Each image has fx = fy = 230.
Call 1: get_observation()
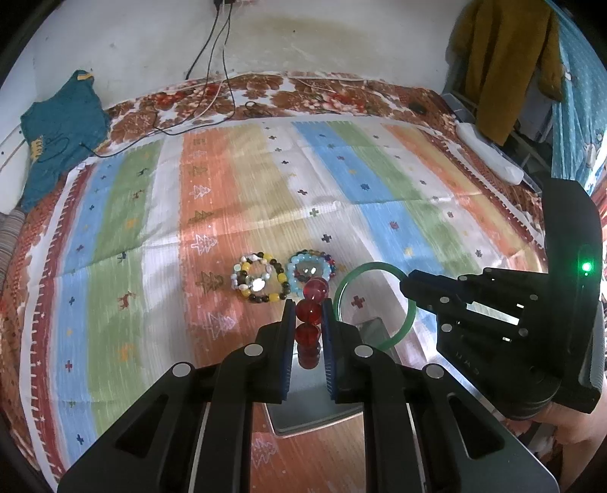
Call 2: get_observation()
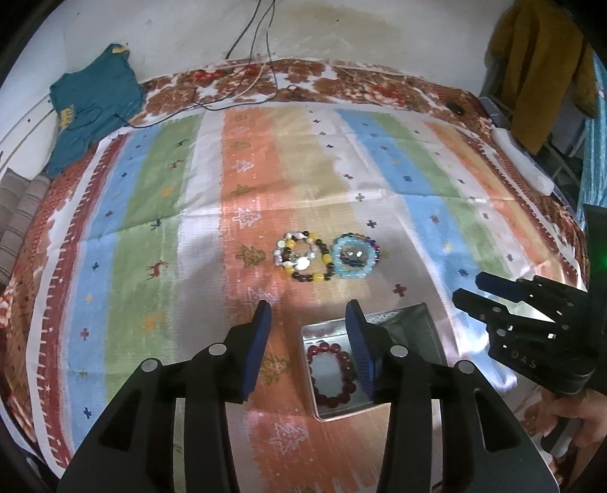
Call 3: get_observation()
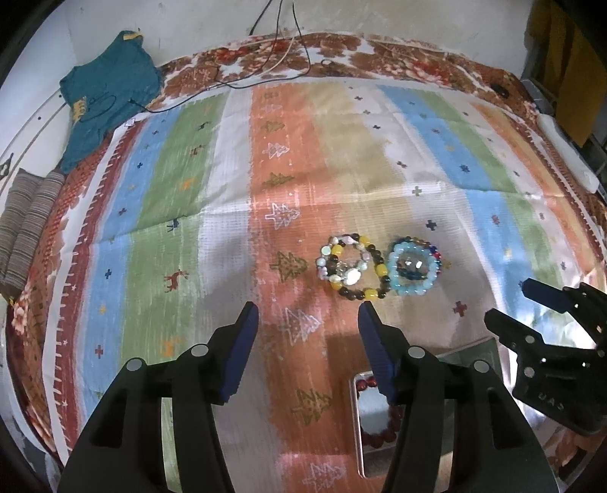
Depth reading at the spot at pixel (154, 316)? 22.2cm or so.
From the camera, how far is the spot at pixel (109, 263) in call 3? Depth: 25.4cm.
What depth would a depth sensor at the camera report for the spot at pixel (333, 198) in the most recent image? Roughly 30.0cm.
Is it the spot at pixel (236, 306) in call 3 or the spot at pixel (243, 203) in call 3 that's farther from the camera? That would be the spot at pixel (243, 203) in call 3.
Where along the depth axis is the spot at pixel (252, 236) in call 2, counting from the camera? About 32.7cm from the camera.
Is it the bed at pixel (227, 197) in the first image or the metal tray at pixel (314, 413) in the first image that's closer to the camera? The metal tray is nearer the lens.
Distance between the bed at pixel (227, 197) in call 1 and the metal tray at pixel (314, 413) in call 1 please Around 37.6cm.
